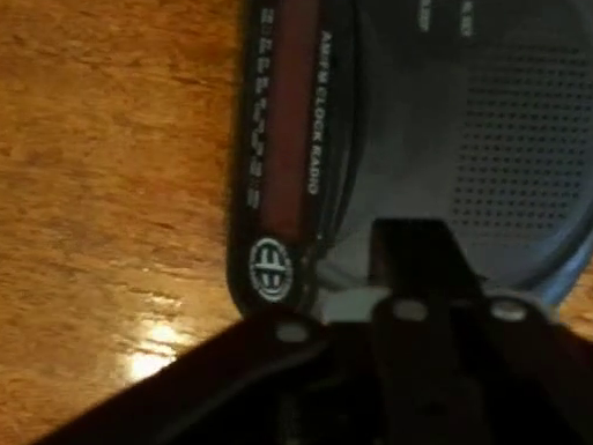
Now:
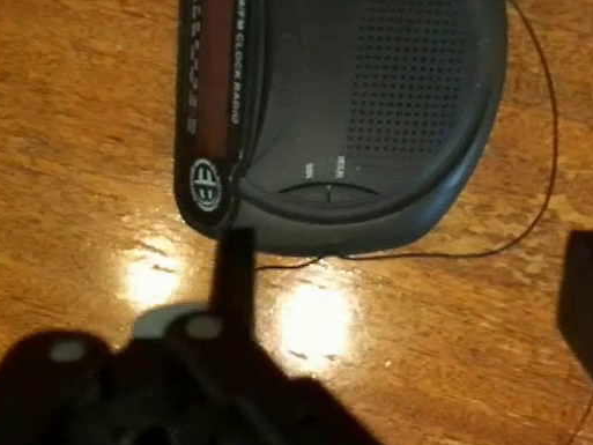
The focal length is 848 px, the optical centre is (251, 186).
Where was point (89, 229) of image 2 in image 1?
[134, 334]
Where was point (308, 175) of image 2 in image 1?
hidden
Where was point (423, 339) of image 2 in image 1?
out of view
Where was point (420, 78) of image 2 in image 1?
[544, 138]
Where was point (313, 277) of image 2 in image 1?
hidden
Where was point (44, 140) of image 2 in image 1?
[81, 231]
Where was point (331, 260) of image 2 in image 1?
hidden
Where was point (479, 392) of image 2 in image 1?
out of view
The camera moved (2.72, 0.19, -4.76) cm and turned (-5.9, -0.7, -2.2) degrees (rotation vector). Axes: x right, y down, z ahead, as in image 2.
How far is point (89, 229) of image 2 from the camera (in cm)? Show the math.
In image 1: (134, 334)
Lens distortion: small
Corrected for the turn = (134, 334) rotated by (5.9, 0.7, 2.2) degrees = (142, 241)
Shift in x = 142 - 89 = 53 px
Pixels from centre = 142 - 251 = -109 px
Depth = (focal length * move right - pixels from centre * move ahead) / shift = (848 * 2.72 - (-109) * (-4.76)) / 53 = (2306.56 - 518.84) / 53 = 1787.72 / 53 = 33.7 cm
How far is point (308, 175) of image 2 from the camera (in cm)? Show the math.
In image 1: hidden, so can't triangulate
Depth ≈ 28.0 cm
